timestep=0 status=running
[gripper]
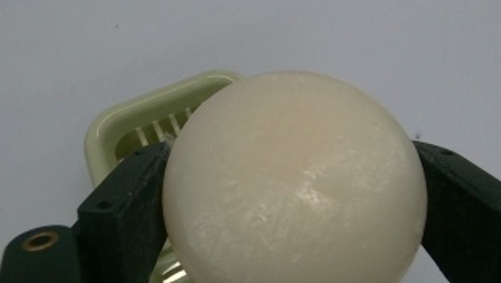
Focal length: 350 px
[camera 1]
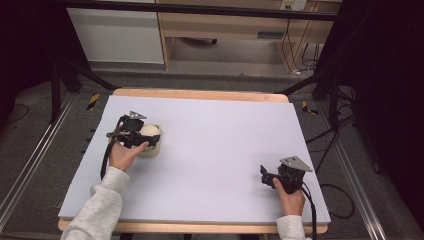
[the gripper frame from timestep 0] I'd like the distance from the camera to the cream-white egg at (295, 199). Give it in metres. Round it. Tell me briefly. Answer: That's 0.07 metres.
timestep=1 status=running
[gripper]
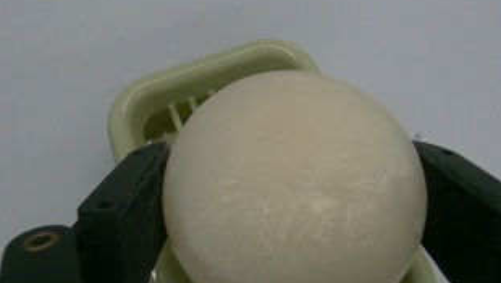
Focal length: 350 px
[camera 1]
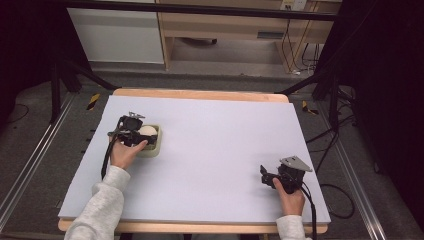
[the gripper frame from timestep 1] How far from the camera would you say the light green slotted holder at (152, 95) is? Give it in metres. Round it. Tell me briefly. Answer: Somewhere near 0.14 metres.
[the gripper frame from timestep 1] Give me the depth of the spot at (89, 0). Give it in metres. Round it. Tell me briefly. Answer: I'd say 0.19 metres.
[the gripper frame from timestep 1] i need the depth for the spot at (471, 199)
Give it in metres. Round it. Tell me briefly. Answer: Somewhere near 0.07 metres.
